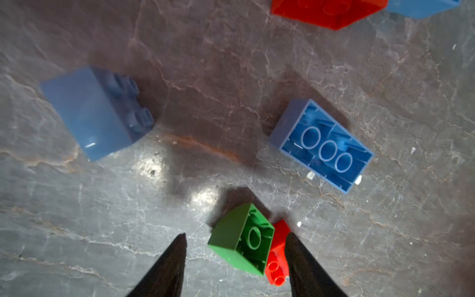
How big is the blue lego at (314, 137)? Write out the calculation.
Actual size ≈ 6.8 cm
Edge pixels: (282, 115), (362, 171)
Size in the image = √((362 - 282)² + (171 - 115)²) = 98 px
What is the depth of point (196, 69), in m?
0.10
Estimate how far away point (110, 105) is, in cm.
6.8
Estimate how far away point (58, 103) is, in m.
0.06
